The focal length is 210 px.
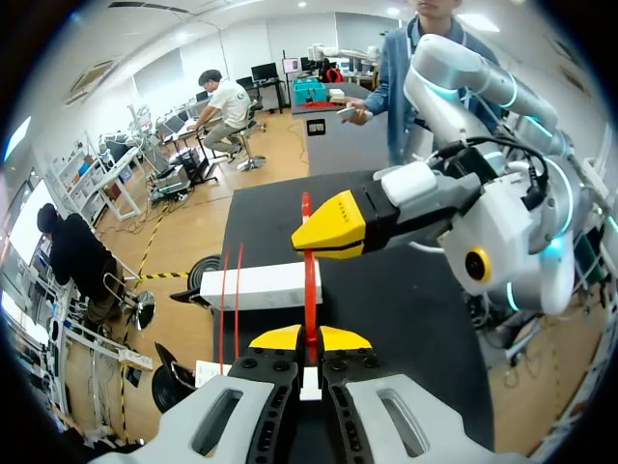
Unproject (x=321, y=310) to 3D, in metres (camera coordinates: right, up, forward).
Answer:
(0.018, -0.176, 0.480)

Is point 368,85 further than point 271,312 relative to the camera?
Yes

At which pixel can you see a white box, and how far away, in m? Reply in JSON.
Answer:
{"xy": [275, 284], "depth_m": 0.412}

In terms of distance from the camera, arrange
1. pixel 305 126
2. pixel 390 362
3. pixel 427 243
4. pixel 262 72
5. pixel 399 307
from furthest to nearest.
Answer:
1. pixel 262 72
2. pixel 305 126
3. pixel 427 243
4. pixel 399 307
5. pixel 390 362

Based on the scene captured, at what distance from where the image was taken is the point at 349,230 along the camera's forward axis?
0.115m

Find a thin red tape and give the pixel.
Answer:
(309,291)

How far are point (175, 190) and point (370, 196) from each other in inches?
108.76

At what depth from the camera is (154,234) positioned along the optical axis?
1.834 meters

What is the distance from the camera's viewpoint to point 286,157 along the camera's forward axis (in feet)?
8.260

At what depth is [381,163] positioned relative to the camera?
188.1 cm

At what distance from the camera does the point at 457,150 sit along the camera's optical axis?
0.138m

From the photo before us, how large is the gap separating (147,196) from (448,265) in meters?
3.627

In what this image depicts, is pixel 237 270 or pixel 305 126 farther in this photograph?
pixel 305 126

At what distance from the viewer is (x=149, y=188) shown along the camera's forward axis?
228.5 centimetres

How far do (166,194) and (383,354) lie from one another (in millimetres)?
2878

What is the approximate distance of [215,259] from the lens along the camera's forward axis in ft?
3.551

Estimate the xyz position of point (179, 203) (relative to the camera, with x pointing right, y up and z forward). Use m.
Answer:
(-1.673, 0.441, 2.125)

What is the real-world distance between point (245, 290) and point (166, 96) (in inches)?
233.36

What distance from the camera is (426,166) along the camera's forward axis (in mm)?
102
